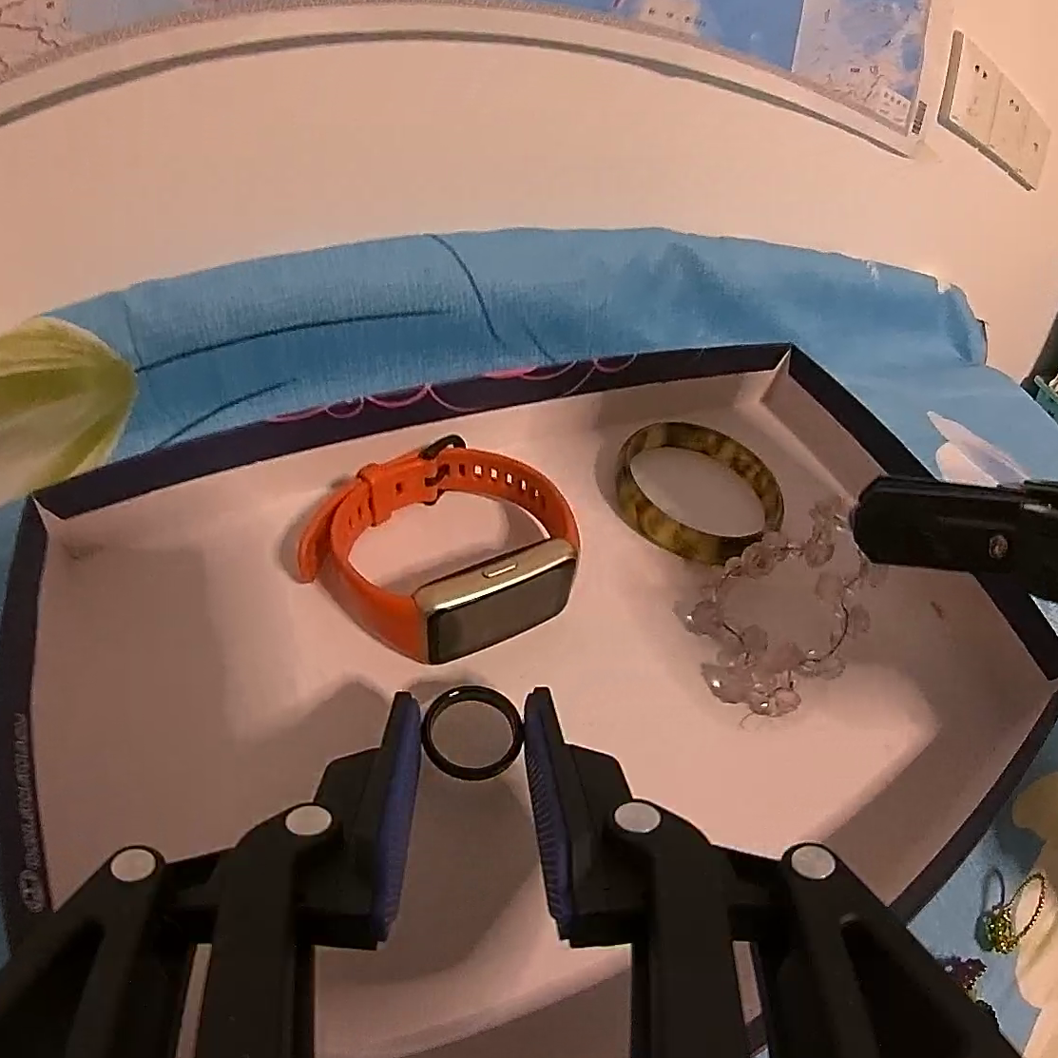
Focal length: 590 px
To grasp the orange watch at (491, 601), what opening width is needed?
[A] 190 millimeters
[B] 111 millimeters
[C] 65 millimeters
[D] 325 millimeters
[C] 65 millimeters
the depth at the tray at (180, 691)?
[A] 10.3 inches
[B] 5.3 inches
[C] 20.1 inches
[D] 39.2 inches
[B] 5.3 inches
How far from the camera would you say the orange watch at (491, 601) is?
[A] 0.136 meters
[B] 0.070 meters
[A] 0.136 meters
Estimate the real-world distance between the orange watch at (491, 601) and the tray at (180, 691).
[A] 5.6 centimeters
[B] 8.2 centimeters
[B] 8.2 centimeters
